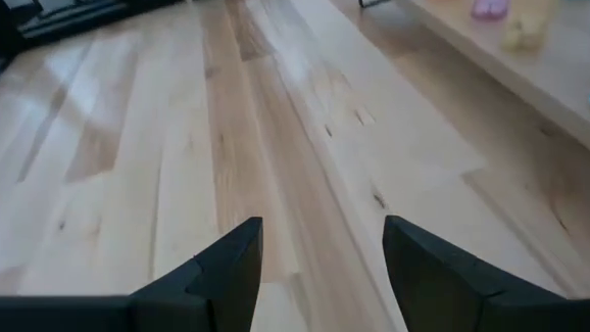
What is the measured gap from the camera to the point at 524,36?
0.20 m

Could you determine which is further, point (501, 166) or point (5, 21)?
point (5, 21)

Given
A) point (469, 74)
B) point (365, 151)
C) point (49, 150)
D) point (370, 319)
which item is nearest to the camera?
point (370, 319)

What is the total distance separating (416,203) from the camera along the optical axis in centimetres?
19.6

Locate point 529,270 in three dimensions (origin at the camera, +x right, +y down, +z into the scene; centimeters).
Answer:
(11.2, 5.0, 15.6)

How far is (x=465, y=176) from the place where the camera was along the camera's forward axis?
201 mm

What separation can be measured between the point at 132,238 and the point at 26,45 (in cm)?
55.6

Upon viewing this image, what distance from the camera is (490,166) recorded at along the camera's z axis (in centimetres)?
20.3

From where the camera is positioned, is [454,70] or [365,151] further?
[454,70]

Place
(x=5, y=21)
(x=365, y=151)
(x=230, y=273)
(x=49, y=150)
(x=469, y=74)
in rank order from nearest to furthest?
(x=230, y=273)
(x=365, y=151)
(x=469, y=74)
(x=49, y=150)
(x=5, y=21)

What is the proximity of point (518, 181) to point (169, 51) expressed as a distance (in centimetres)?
41.6

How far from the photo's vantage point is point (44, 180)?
293 millimetres

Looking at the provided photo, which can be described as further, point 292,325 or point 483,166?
point 483,166

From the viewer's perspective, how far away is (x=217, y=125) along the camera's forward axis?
29.6cm

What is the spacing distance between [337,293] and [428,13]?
0.23 meters

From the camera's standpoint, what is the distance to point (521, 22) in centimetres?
19.5

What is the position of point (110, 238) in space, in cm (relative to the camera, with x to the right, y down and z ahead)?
(-12.9, 5.1, 22.7)

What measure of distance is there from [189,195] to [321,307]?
129 mm

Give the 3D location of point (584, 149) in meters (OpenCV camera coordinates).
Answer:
(0.173, -0.010, 0.196)

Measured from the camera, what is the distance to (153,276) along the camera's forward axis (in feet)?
0.65

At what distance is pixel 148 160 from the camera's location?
280 mm

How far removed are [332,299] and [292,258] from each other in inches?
1.30

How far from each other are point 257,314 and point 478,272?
12.9 cm
